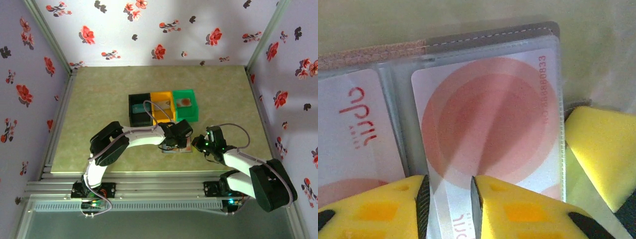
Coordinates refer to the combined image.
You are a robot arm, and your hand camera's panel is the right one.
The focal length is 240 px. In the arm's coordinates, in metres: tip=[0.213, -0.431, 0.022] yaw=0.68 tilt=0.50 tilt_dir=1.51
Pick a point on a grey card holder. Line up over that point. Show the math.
Grey card holder: pixel (496, 35)
Where the gripper would land: (449, 172)
Offset right in the picture: about 0.021 m
Offset up in the picture: about 0.053 m
Picture right, in the arm's axes = (cos(yaw), sin(yaw)) = (cos(0.68), sin(0.68)) = (0.778, 0.629)
Picture up, in the arm's axes = (-sin(yaw), cos(yaw)) = (-0.629, 0.778)
Move = offset right * picture right + offset up * picture up = 0.021 * (0.778, 0.629) + 0.053 * (-0.629, 0.778) = (-0.017, 0.054) m
New position = tip + move = (0.213, -0.431) + (-0.017, 0.054) = (0.196, -0.377) m
Length of the move = sqrt((-0.017)^2 + 0.054^2) = 0.057 m
Already lined up (within 0.02 m)? 0.057 >= 0.02, so no
